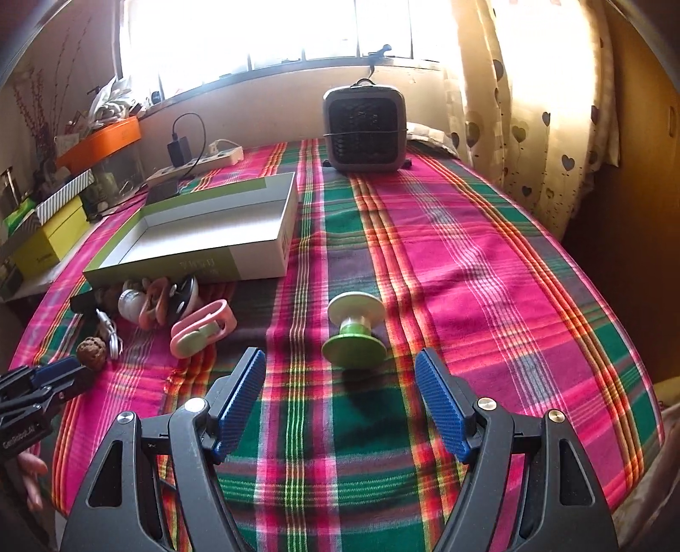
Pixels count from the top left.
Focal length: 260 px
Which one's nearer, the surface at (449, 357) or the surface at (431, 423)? Between the surface at (431, 423) and the surface at (449, 357), the nearer to the camera turns out to be the surface at (431, 423).
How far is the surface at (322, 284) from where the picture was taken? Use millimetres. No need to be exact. Measured from the camera, the surface at (322, 284) is 196 millimeters away.
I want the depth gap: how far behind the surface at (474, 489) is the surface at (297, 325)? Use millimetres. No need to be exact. Relative to the camera, the surface at (297, 325) is deeper than the surface at (474, 489) by 128 millimeters.
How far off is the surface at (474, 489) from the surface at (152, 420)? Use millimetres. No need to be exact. The surface at (152, 420) and the surface at (474, 489) are 97 millimeters apart.
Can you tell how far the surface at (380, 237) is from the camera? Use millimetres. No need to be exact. Relative to the camera, the surface at (380, 237) sits at a depth of 234 millimeters.
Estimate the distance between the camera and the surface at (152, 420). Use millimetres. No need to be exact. The distance from the camera to the surface at (152, 420) is 63 millimeters.
